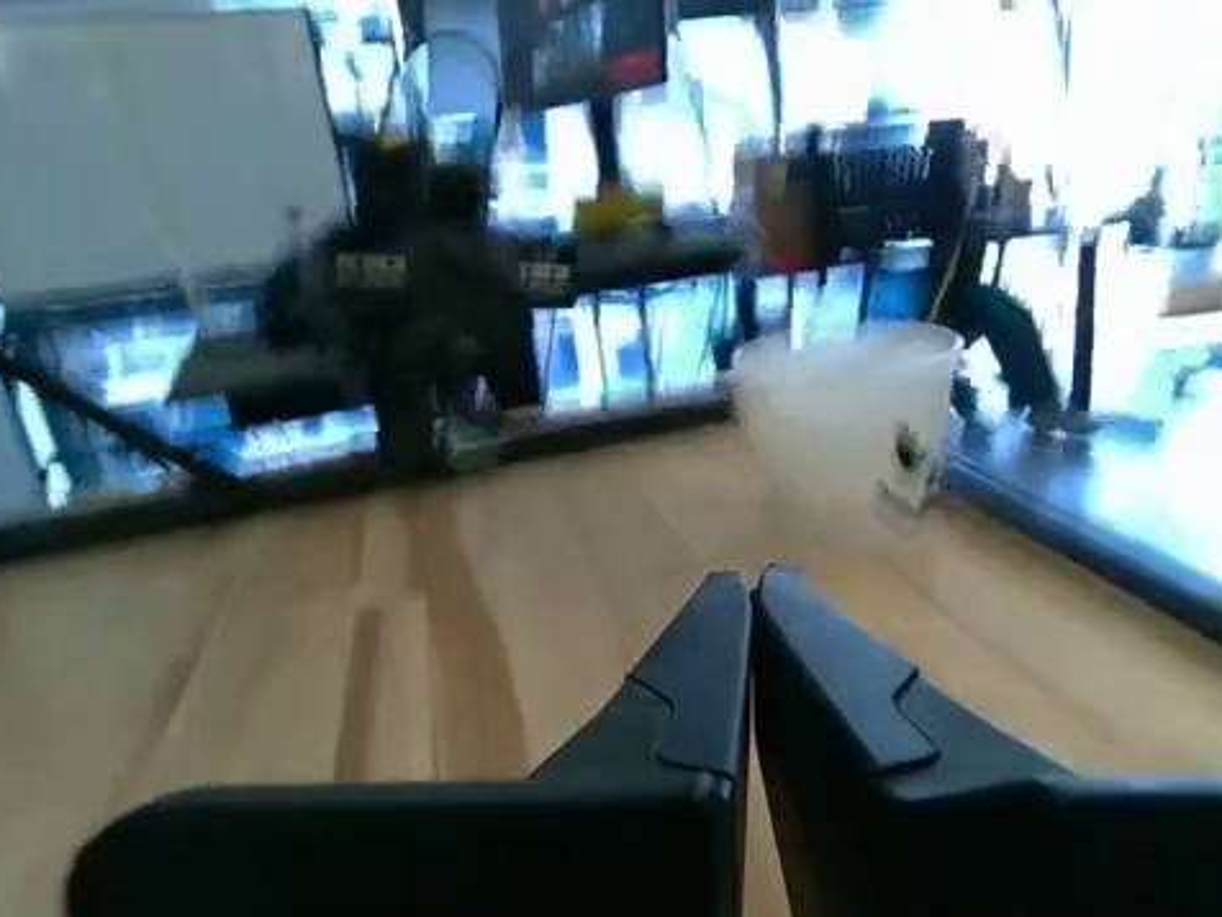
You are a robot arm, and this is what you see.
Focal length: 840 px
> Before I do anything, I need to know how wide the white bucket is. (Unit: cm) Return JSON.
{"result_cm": 12.5}
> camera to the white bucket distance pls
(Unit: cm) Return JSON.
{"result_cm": 48.7}
